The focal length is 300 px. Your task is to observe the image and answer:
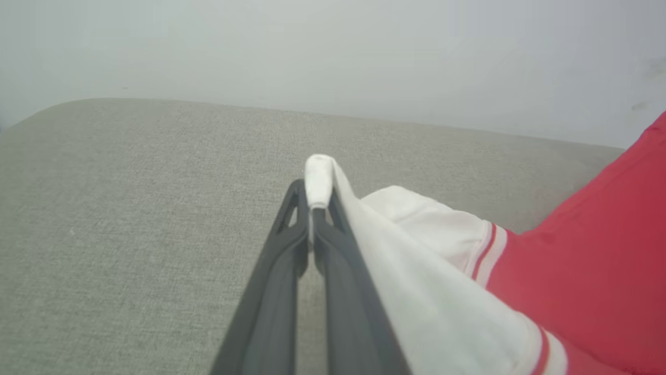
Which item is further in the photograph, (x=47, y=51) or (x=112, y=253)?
(x=47, y=51)

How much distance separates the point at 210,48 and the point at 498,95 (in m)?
0.593

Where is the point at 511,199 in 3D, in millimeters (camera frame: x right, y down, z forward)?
(178, 12, 301)

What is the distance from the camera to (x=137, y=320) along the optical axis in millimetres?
169

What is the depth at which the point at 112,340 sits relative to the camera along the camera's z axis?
0.159m

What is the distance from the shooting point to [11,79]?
0.539 meters

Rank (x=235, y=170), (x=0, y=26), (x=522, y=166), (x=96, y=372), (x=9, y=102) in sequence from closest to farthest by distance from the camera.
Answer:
(x=96, y=372)
(x=235, y=170)
(x=522, y=166)
(x=0, y=26)
(x=9, y=102)

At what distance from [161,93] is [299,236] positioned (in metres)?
0.639

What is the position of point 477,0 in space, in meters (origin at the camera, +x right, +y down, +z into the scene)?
(0.255, -0.330, 0.498)

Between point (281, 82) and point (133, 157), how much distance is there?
1.183 ft

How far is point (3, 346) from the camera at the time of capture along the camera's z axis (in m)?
0.147

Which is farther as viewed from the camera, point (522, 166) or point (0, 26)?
point (0, 26)

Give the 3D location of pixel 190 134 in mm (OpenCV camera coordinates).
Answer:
(-165, -62, 328)

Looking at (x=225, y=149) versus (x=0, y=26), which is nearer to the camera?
(x=225, y=149)

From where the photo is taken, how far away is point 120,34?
19.66 inches

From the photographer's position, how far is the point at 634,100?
64.0 cm

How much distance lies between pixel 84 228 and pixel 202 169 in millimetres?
103

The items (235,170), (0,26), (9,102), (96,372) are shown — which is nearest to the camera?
(96,372)

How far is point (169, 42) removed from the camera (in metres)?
0.515

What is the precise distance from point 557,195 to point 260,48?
510 millimetres

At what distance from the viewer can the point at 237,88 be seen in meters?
0.578

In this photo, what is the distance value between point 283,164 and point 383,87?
0.380 m

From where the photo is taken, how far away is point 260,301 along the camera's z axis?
6.3cm
